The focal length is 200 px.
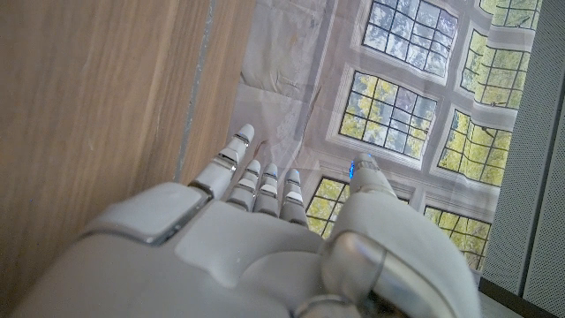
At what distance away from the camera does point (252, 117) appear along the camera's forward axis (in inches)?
20.01

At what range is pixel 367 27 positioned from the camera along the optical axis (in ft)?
1.74

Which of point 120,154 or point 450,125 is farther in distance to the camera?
point 450,125

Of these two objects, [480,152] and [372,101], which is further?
[480,152]

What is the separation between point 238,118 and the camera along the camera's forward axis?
0.50m

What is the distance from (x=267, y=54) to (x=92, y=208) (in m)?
0.49

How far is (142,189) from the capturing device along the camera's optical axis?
0.590 feet

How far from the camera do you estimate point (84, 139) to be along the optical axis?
4.38 inches

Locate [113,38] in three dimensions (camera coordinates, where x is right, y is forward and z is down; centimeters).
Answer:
(-10.2, 11.6, -7.0)

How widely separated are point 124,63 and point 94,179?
7.2cm

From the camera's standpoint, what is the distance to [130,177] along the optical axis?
0.16 m

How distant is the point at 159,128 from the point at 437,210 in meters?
0.75

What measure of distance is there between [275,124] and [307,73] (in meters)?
0.15

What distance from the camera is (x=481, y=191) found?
0.66 metres

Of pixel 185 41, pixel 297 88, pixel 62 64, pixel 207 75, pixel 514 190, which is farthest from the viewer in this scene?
pixel 514 190

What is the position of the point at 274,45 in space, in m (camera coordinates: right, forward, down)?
(-0.028, 0.513, -0.291)

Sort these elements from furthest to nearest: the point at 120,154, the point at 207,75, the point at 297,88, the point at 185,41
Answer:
1. the point at 297,88
2. the point at 207,75
3. the point at 185,41
4. the point at 120,154

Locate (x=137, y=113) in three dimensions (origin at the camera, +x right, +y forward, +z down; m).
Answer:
(-0.114, 0.151, -0.037)

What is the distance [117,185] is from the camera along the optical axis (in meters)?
0.15

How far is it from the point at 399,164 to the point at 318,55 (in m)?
0.37

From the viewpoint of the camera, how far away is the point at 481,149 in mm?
650

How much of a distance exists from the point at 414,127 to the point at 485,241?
464 mm

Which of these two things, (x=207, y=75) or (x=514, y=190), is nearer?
(x=207, y=75)
